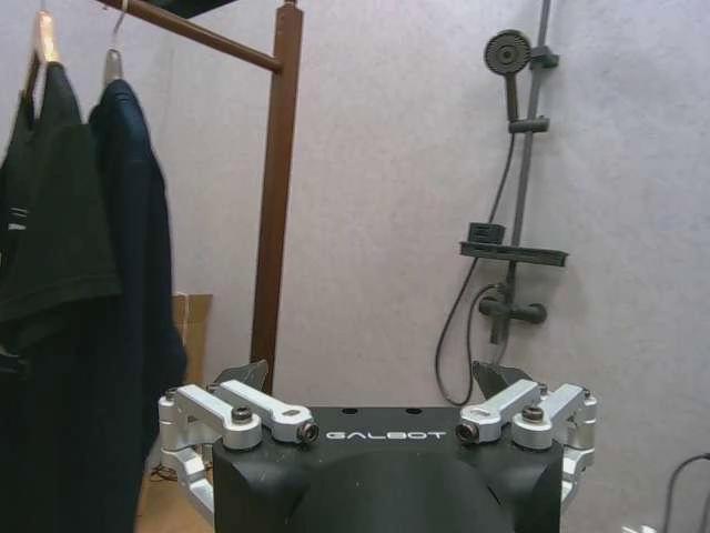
Q: Is the dark cloth @ <137, 289> more remote from the camera than the spot at <531, 335>? Write 1 for yes and 0 for no.
A: 0
Q: Give me the direct distance from the spot at <355, 237> to the dark cloth @ <137, 289>. (in feet)
A: 4.0
Q: farther from camera: the spot at <371, 360> or the spot at <662, 310>?
A: spot at <371, 360>
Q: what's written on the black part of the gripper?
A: galbot, in light letters
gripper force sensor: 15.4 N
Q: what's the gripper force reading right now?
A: 15.4 N
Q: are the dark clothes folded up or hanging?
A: they're hanging on a rack.
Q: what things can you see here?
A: dark clothes on hangers, a wooden rack, a shower set, a gripper
Q: Kindly provide the distance between the spot at <585, 57> and the spot at <531, 335>. (in feet)
A: 2.6
